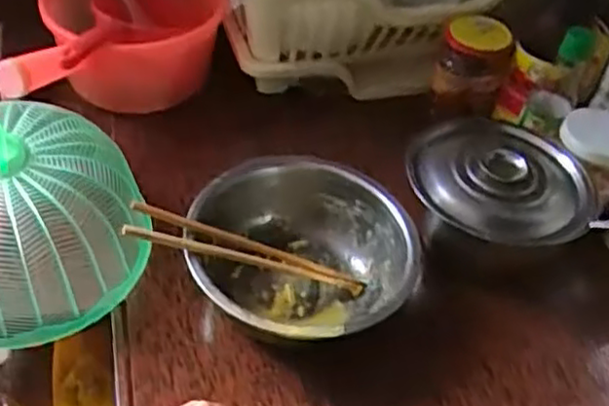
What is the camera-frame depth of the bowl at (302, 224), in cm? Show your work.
Edge pixels: (183, 256), (422, 256)
True size parallel to the image plane ~ 22.0 cm
Size in the image = 422 - 183 = 239 px
Focal length ~ 700 px
Distance = focal length * true size / size in the image = 700 * 22.0 / 239 = 64.4 cm
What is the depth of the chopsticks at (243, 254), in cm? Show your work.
Edge pixels: (126, 225), (360, 293)
True size parallel to the image plane ~ 22.1 cm
Size in the image = sqrt((360 - 126)**2 + (293 - 225)**2) = 244 px
Distance = focal length * true size / size in the image = 700 * 22.1 / 244 = 63.4 cm
